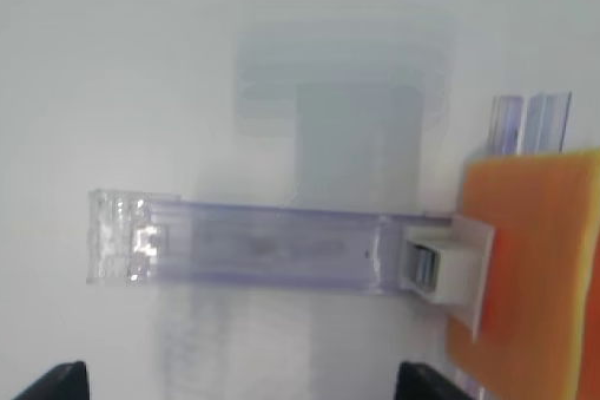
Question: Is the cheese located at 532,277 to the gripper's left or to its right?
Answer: right

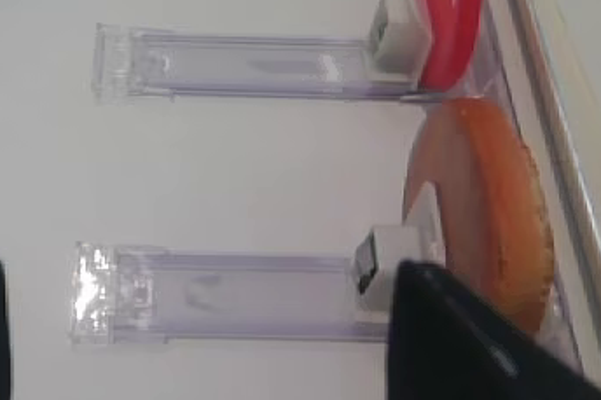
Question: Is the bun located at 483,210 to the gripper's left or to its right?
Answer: right

